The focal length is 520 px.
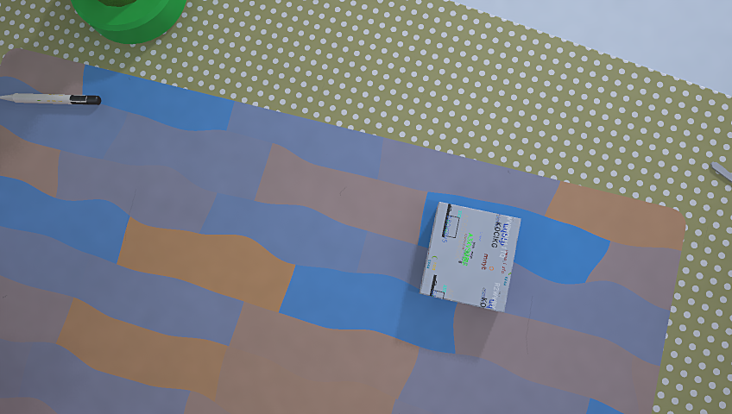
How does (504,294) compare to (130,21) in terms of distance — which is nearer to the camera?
(504,294)

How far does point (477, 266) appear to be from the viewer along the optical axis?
0.448 meters

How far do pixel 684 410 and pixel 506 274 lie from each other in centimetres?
19.0

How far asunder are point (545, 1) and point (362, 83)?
0.824 meters

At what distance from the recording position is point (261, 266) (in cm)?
48.6

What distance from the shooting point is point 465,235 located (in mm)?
453

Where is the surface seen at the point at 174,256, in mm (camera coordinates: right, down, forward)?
(-181, 47, 493)

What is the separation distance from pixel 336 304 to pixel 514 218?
0.176m

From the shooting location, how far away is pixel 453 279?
447 millimetres

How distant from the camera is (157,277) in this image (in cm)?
49.1

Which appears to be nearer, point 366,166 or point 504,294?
point 504,294

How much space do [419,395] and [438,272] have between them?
0.364 feet

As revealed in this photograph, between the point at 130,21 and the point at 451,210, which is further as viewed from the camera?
the point at 130,21

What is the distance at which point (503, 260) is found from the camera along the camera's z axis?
17.60 inches

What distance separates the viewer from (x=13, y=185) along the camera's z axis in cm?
51.6

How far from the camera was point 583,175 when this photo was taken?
48.1cm

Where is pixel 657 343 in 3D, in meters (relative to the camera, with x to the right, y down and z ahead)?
(0.253, 0.119, 0.452)
